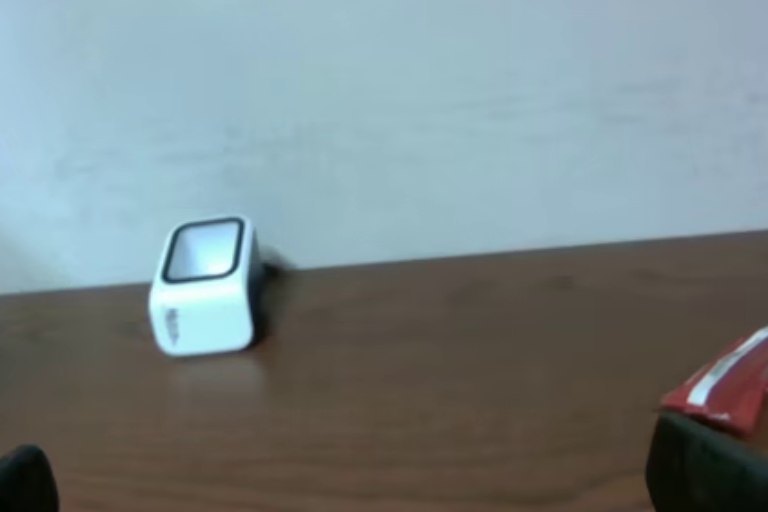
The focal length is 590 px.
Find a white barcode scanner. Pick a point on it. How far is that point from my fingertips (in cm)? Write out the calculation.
Where the fingertips would meet: at (333, 484), depth: about 9.5 cm
White barcode scanner: at (204, 285), depth: about 50.0 cm
Ahead = object depth - fingertip depth = 50.0 - 9.5 = 40.5 cm
Right of the fingertips: about -11.0 cm
Down from the fingertips: about -2.0 cm
Distance = sqrt(ahead^2 + right^2 + down^2) = sqrt(40.5^2 + (-11.0)^2 + (-2.0)^2) = 42.0 cm
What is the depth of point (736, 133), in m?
0.527
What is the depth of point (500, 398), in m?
0.411
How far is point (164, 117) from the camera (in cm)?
60.2
